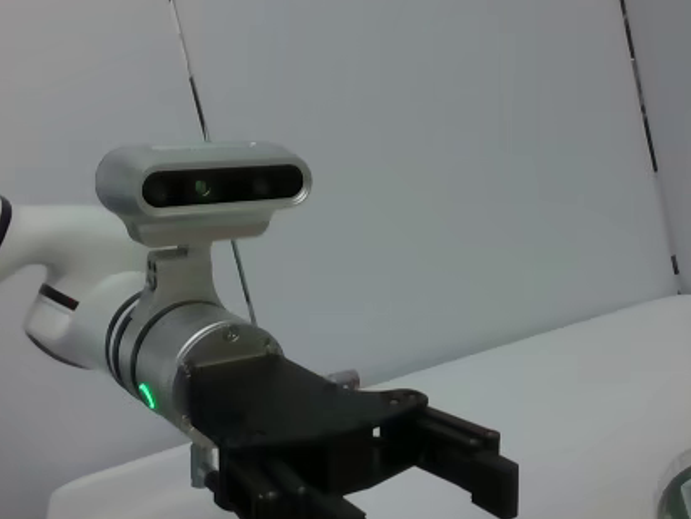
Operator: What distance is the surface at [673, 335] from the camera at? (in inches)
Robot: 33.9 in
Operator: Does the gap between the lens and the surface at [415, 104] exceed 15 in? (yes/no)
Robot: Yes
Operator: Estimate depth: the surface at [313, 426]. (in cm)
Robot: 37.9 cm
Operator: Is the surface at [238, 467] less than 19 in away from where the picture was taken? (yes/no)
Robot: Yes
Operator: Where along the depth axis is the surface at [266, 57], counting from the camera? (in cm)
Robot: 90.0 cm
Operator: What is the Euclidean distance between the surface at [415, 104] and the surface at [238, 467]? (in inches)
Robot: 24.2 in
